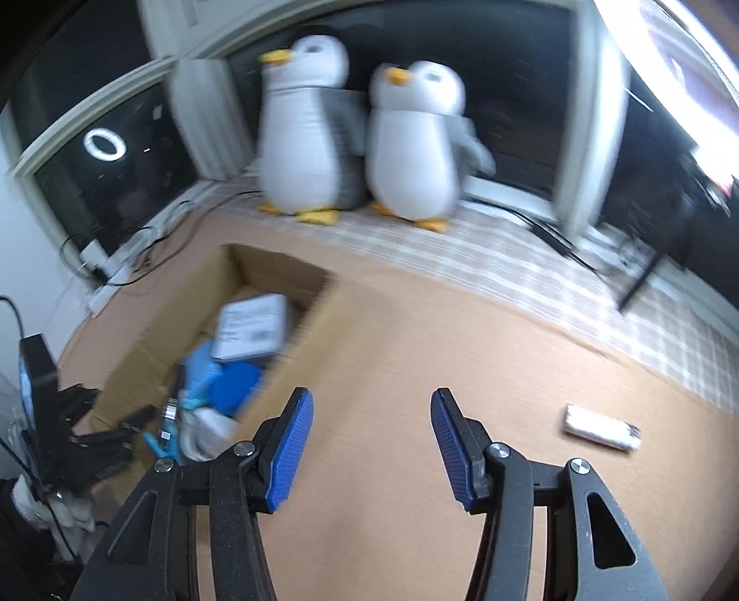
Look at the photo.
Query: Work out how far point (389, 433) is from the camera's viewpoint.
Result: 0.205 meters
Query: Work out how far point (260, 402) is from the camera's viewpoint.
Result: 0.169 meters
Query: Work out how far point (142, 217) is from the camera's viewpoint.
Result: 0.467 meters
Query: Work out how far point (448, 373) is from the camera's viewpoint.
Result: 0.227 meters
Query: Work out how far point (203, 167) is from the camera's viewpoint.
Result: 0.535 meters
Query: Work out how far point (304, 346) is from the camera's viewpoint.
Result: 0.194 meters
